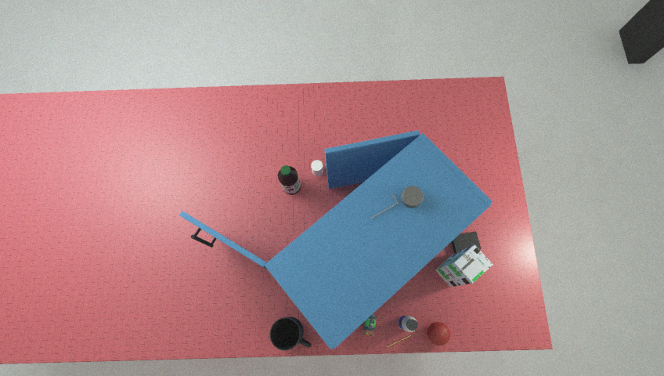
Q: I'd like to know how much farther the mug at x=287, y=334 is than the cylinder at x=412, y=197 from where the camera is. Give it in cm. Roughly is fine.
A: By about 24 centimeters.
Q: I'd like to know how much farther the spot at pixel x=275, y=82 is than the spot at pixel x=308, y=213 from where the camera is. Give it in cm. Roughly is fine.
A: By about 90 centimeters.
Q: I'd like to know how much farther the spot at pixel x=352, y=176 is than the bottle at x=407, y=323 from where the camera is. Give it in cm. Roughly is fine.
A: By about 18 centimeters.
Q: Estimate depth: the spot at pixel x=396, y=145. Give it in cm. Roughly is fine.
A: Somewhere near 108 centimeters.
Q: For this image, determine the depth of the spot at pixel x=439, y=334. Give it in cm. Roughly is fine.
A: That's 114 centimeters.
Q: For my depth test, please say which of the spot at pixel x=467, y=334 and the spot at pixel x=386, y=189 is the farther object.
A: That would be the spot at pixel x=467, y=334.
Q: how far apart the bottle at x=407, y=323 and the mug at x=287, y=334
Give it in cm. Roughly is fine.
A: 38 centimeters or so.
